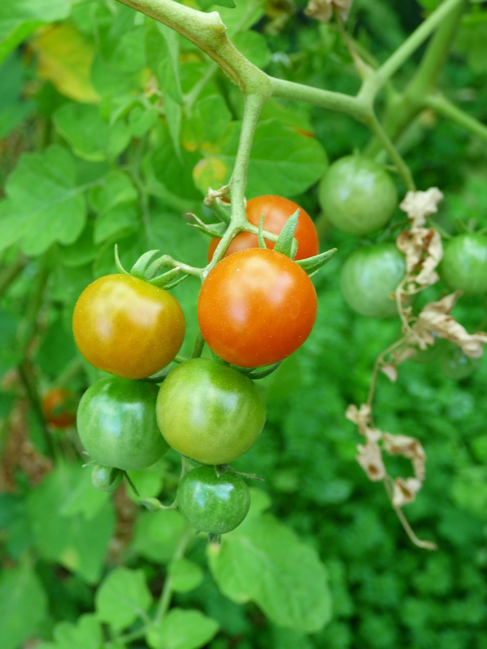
I want to know how far the green unripe tomato at x=210, y=411 is from the camera. No need to be exact. Don't use digits.
twenty-one centimetres
Now find how far the thick green stem at x=244, y=156 is from the cherry tomato cluster at x=197, y=388. No need to be exact. Don't use digits.
six centimetres
If I'm looking through this camera, how far away is the thick green stem at x=244, y=156? No need to be exact. Don't use digits.
twenty-two centimetres
Which of the point at x=154, y=221 and the point at x=147, y=365 is the camera farther from?
the point at x=154, y=221
